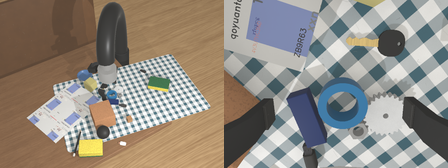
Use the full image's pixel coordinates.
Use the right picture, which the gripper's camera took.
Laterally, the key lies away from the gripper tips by 4 centimetres to the right.
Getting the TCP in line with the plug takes 3 centimetres to the left and 7 centimetres down.
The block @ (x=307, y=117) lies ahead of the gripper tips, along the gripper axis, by 2 centimetres.
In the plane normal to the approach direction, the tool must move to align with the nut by 2 centimetres to the right and 5 centimetres down.
